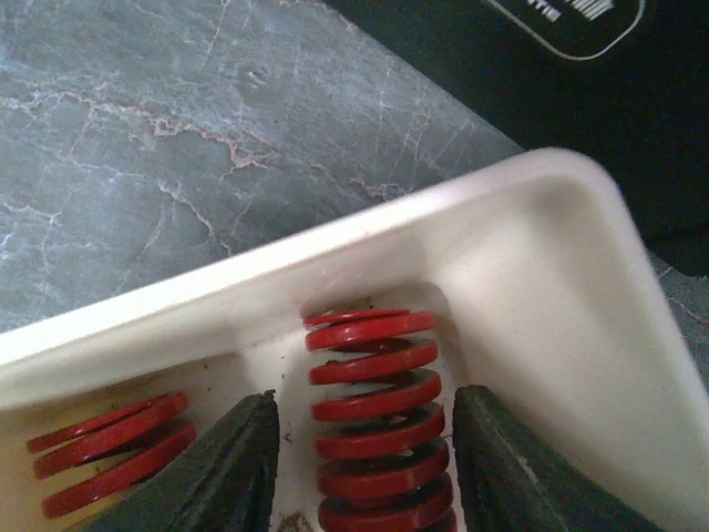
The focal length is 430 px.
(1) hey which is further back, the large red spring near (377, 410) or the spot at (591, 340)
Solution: large red spring near (377, 410)
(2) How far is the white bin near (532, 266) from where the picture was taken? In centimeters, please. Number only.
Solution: 6.8
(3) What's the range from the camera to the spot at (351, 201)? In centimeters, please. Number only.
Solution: 12.1
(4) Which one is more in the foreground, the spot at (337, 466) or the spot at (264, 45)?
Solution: spot at (337, 466)
